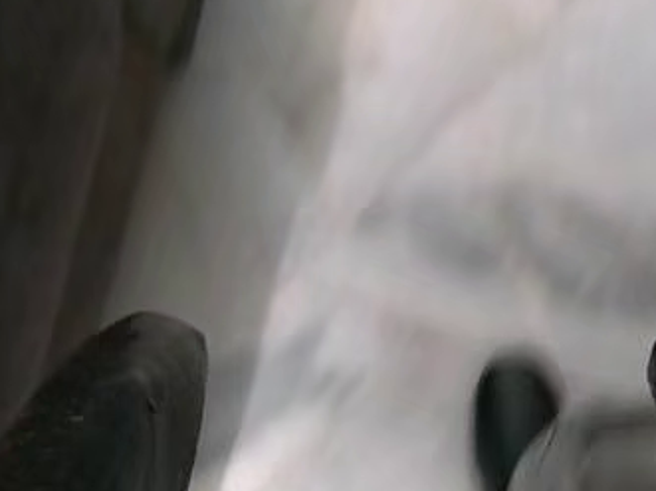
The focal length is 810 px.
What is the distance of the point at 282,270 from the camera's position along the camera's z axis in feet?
2.152

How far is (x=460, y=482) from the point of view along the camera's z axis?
0.620 meters

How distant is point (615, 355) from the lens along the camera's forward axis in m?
0.617

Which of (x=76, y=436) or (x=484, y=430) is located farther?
(x=484, y=430)

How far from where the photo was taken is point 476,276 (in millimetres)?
637

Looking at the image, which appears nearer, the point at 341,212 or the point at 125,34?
the point at 125,34

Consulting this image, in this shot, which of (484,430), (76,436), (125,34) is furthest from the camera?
(484,430)

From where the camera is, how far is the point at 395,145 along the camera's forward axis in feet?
2.150

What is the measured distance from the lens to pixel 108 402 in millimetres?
76

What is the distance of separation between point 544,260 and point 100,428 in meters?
0.592

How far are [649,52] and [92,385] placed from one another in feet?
2.125

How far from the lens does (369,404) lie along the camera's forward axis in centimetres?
63.5

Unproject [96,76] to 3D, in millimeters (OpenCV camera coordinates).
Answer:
(-110, -80, 398)

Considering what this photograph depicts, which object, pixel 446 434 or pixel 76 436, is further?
pixel 446 434

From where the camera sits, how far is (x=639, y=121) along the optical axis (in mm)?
634

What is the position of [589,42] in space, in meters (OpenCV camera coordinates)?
(0.210, -0.162, 0.645)

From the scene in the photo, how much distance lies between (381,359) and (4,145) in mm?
378

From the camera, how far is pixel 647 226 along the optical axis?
62.5cm

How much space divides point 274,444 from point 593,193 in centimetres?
32.4

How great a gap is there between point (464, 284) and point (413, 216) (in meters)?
0.068

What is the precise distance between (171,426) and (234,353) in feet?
1.879

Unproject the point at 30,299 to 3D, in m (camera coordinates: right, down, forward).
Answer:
(-0.135, 0.026, 0.375)

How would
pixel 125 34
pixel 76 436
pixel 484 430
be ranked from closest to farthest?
pixel 76 436, pixel 125 34, pixel 484 430
